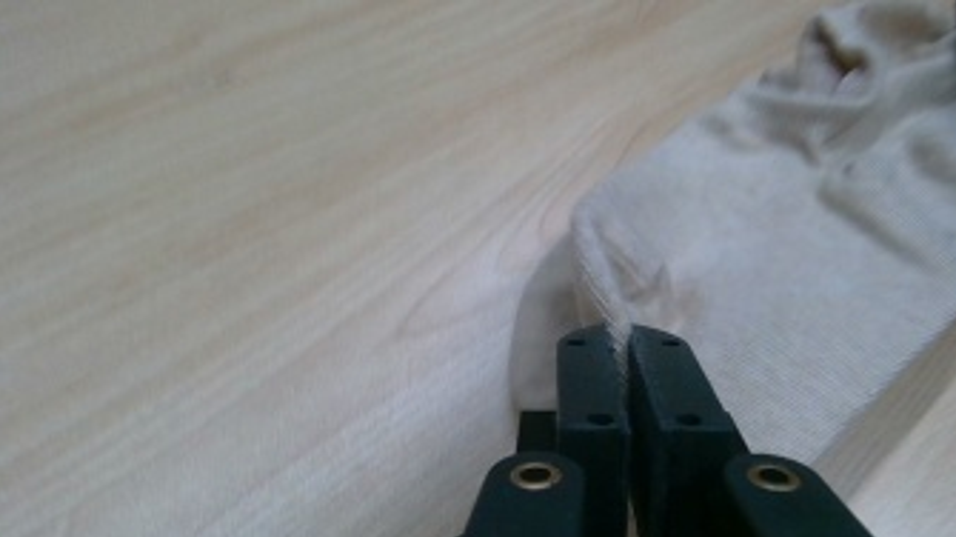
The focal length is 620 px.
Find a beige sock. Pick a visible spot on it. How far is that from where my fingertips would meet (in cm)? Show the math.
Where the fingertips would meet: pixel (609, 384), depth ≈ 11.4 cm
Beige sock: pixel (794, 238), depth ≈ 14.6 cm
Ahead = object depth − fingertip depth = 14.6 − 11.4 = 3.2 cm
Right of the fingertips ≈ 4.6 cm
Down from the fingertips ≈ -3.2 cm
Total distance = √(ahead² + right² + down²) = √(3.2² + 4.6² + (-3.2)²) = 6.5 cm
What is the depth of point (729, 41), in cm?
23.7
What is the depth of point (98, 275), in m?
0.157
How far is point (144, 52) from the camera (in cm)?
20.3
